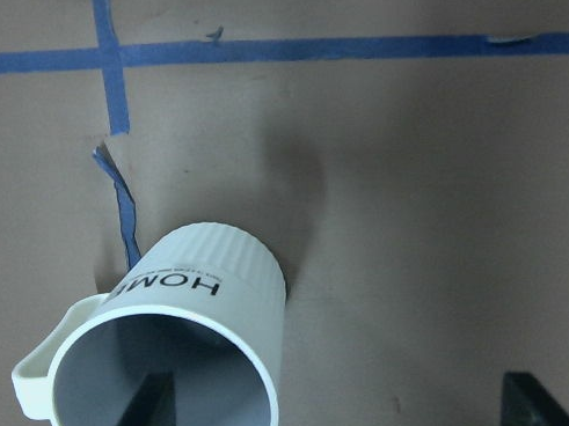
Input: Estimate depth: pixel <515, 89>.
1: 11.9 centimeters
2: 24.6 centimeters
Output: 2: 24.6 centimeters
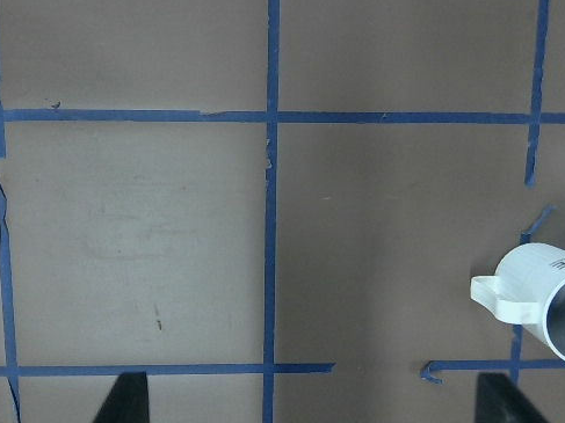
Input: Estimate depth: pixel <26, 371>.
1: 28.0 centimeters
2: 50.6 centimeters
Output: 2: 50.6 centimeters
